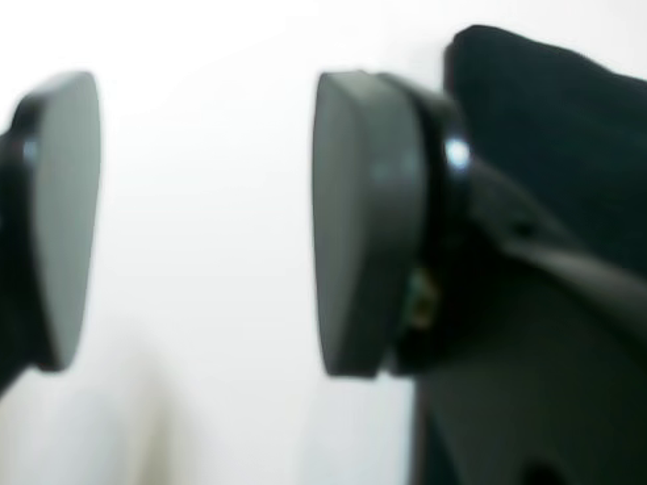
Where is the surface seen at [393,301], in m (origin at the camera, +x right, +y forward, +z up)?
(0.008, 0.094, -0.007)

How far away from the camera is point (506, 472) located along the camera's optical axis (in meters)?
0.087

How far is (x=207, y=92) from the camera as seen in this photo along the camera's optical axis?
20.8cm

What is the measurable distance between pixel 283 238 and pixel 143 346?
5.2 centimetres

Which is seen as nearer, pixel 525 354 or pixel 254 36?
pixel 525 354

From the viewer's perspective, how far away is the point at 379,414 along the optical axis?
0.226m

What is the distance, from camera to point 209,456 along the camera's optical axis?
20.0 centimetres

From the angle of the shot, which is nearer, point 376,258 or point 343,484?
point 376,258

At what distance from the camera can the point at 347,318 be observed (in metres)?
0.096

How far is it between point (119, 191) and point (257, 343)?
2.32 inches

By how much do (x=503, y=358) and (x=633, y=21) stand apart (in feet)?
0.840

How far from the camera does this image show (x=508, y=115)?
9.18 inches

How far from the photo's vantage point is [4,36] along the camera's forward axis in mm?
181

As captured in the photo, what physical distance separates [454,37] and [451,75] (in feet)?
0.063

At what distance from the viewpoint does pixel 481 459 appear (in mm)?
92

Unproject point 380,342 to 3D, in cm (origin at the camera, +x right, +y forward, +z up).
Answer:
(0.7, 9.8, -1.3)

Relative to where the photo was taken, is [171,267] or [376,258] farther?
[171,267]

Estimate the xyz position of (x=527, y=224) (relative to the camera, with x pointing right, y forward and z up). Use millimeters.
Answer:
(24, 89, 3)

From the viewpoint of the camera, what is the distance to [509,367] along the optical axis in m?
0.085

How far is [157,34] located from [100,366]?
0.095 meters

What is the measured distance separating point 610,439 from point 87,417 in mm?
146
